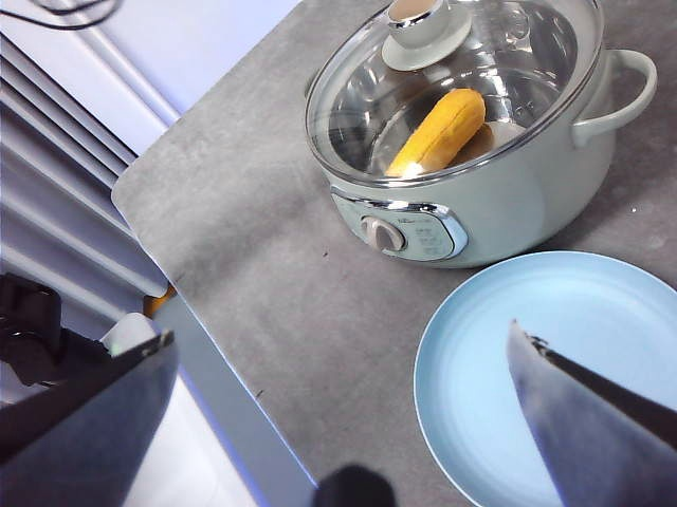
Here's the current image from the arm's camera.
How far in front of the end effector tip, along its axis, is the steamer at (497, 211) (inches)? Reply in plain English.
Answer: The approach depth from the fingertips to the steamer at (497, 211) is about 8.6 in.
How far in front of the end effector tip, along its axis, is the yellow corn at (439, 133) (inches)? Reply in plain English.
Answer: The approach depth from the fingertips to the yellow corn at (439, 133) is about 12.4 in.
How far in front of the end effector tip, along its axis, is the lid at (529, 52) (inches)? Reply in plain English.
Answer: The approach depth from the fingertips to the lid at (529, 52) is about 14.0 in.
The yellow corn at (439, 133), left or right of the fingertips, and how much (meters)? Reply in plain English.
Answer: To line the gripper up with the yellow corn at (439, 133), it needs to move 0.082 m right.
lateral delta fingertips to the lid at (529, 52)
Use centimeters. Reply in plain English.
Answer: Measured left/right from the fingertips, the lid at (529, 52) sits 16.6 cm right.
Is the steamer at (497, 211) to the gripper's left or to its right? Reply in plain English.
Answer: To line up with the steamer at (497, 211), the gripper must shift right.
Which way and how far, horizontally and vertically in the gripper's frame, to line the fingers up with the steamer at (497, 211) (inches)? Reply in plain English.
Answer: In the gripper's own frame, pointing the fingers straight at the steamer at (497, 211) calls for a shift of 4.3 in right and 1.0 in down.
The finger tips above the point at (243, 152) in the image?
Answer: No.
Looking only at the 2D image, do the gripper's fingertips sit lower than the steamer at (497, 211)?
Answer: Yes.
